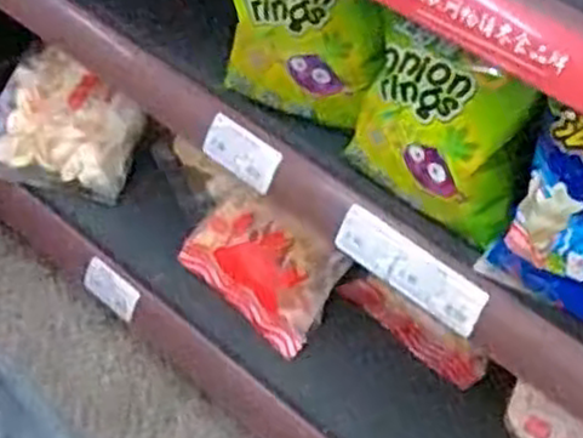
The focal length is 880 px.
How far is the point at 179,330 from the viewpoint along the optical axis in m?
1.08

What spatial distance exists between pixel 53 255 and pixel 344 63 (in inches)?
27.88

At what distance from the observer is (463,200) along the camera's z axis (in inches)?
24.96

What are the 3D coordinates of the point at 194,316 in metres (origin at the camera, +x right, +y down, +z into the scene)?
(-0.106, 0.109, 1.073)

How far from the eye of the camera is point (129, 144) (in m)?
1.17

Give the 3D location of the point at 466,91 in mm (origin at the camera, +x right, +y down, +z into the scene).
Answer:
(119, -87, 589)

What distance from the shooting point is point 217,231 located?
1.06m

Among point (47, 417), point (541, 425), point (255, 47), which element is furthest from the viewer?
point (541, 425)

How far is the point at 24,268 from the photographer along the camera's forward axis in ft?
4.30

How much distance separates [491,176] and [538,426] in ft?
1.16

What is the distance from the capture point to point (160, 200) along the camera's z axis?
1.17 metres

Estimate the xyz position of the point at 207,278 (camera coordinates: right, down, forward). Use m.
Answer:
(-0.091, 0.066, 1.058)

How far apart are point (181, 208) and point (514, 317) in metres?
0.58

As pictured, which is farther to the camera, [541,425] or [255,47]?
[541,425]

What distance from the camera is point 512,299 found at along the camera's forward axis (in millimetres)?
661

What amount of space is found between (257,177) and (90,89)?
506mm

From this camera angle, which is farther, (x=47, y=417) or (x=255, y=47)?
(x=255, y=47)

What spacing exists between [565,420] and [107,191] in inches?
24.89

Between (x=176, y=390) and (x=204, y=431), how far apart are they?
0.06 m

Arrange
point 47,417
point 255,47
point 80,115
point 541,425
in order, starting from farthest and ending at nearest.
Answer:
point 80,115 > point 541,425 > point 255,47 > point 47,417

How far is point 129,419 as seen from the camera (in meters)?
1.09

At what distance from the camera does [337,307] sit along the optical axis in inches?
38.81
